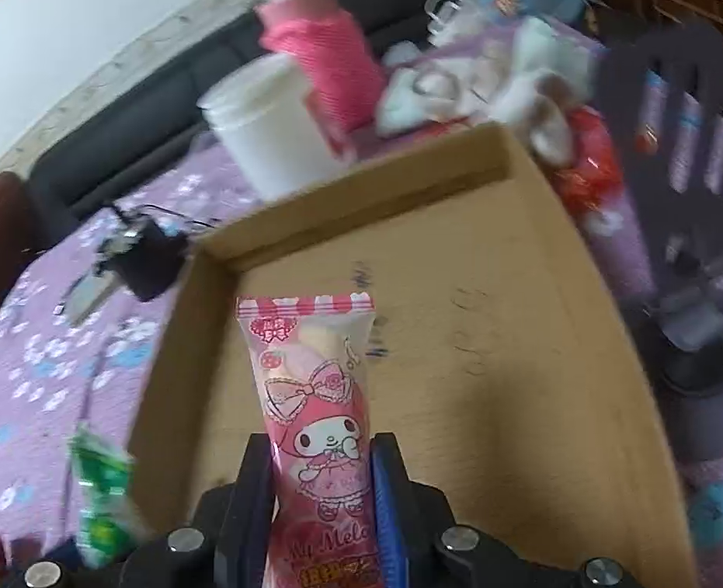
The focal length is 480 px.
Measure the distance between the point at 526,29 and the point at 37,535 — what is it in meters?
0.486

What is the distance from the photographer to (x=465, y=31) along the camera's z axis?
39.00 inches

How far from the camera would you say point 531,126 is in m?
0.262

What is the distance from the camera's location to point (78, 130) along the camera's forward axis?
140.4 centimetres

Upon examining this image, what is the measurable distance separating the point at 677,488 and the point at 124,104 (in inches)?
64.82

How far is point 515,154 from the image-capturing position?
235 millimetres

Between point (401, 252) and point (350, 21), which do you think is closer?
point (401, 252)

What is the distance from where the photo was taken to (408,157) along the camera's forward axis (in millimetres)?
261

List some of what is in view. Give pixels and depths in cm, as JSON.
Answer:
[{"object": "grey phone stand", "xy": [707, 235], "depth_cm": 11.2}]

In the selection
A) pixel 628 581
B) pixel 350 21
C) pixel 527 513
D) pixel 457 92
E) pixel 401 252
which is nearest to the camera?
pixel 628 581

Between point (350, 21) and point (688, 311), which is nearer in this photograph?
point (688, 311)

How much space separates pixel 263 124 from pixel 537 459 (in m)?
0.284

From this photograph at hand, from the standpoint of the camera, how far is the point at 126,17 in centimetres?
130.2

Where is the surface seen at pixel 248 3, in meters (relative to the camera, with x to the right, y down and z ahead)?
(-0.348, -0.965, 1.333)

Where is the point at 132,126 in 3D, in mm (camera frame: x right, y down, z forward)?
(-718, -545, 1333)

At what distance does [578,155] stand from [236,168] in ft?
1.161

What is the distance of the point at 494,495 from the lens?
0.151 meters

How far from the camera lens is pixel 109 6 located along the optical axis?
4.146ft
